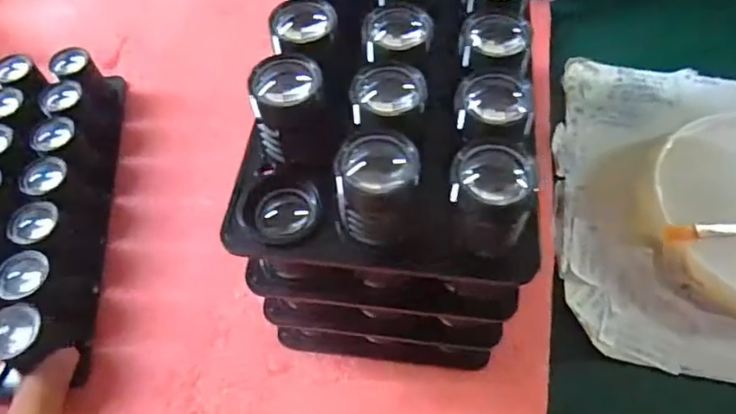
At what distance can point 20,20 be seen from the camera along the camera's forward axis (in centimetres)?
37.5

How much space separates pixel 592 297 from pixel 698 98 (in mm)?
162

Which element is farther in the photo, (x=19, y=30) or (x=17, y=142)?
(x=19, y=30)

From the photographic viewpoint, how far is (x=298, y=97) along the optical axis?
16.0cm

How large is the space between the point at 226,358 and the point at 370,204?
0.443ft

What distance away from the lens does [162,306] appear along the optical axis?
273mm

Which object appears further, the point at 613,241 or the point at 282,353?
the point at 613,241

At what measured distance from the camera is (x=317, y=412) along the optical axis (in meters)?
0.246

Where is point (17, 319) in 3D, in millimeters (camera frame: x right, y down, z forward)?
(-150, 48, 236)

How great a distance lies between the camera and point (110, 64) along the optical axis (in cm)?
35.8

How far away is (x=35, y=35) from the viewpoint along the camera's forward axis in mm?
367

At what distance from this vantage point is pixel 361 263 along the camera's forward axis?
16.8cm

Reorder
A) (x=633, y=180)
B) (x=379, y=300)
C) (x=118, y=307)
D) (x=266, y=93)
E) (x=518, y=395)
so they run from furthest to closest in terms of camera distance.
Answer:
1. (x=633, y=180)
2. (x=118, y=307)
3. (x=518, y=395)
4. (x=379, y=300)
5. (x=266, y=93)

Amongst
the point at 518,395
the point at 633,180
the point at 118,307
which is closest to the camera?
the point at 518,395

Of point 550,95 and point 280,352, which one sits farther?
point 550,95

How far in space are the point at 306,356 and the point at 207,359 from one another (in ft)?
0.155

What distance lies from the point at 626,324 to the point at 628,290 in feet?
0.061

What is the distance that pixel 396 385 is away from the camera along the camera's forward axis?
25.1 centimetres

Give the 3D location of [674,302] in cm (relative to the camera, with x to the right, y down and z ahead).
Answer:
(15.4, 4.8, 27.1)

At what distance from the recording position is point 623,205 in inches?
11.76

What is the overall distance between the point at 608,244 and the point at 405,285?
148 millimetres

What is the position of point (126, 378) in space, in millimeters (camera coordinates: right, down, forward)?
(-112, 80, 258)

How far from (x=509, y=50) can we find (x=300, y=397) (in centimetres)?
17.6
